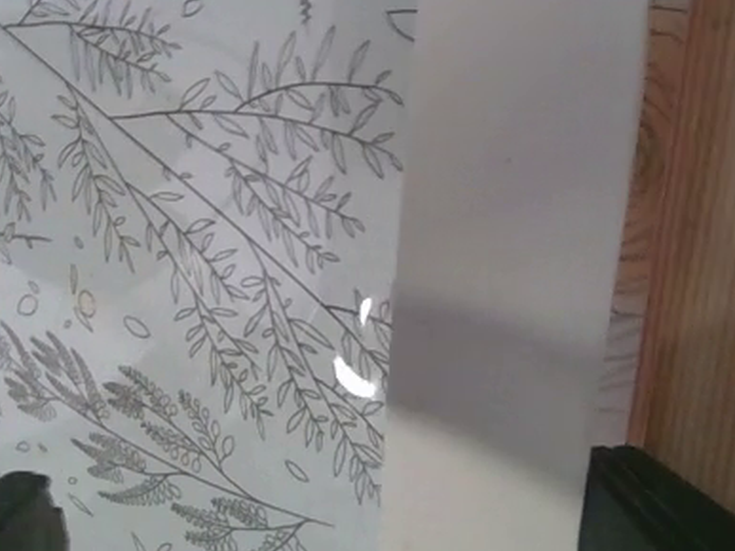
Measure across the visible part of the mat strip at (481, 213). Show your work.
Real span ≈ 2.7 cm
Endpoints: (404, 206), (619, 227)
Span in pixels = √((619 − 404)² + (227 − 206)²) = 216 px
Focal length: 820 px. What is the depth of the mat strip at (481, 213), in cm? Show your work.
Depth = focal length × real span ÷ span in pixels = 820 × 2.7 ÷ 216 = 10.2 cm
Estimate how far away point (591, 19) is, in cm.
9.4
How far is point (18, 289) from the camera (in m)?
0.20
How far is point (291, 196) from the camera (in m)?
0.14
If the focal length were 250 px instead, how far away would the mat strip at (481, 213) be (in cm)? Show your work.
Depth = focal length × real span ÷ span in pixels = 250 × 2.7 ÷ 216 = 3.1 cm
